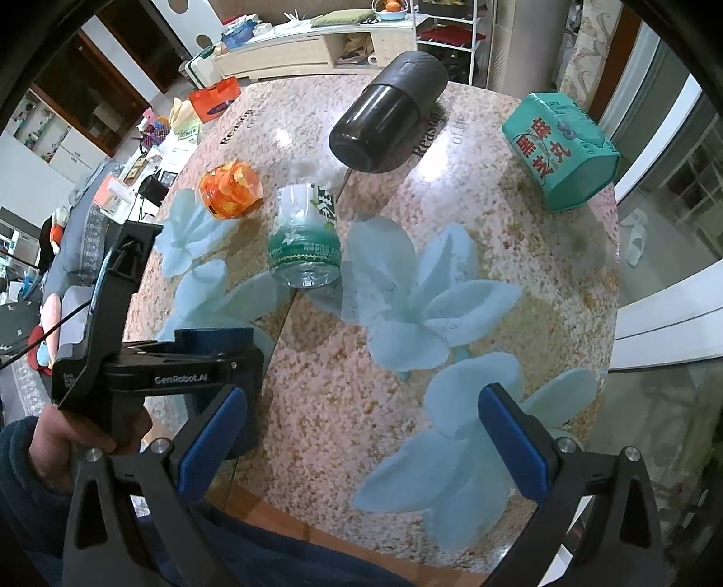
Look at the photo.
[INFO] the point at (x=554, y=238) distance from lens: 231 mm
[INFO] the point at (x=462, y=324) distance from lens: 232 mm
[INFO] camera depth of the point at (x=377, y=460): 219 mm
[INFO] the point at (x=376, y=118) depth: 225 mm
